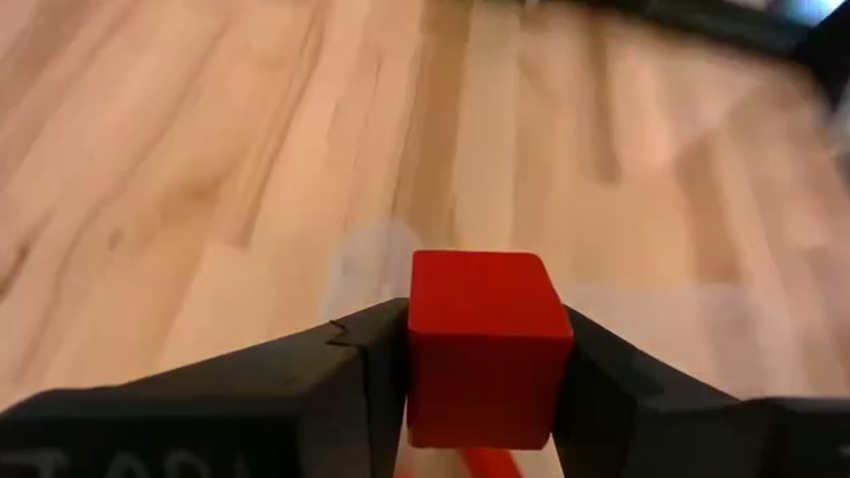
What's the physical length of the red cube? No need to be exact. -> Around 4 centimeters long.
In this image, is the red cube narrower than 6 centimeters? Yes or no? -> Yes
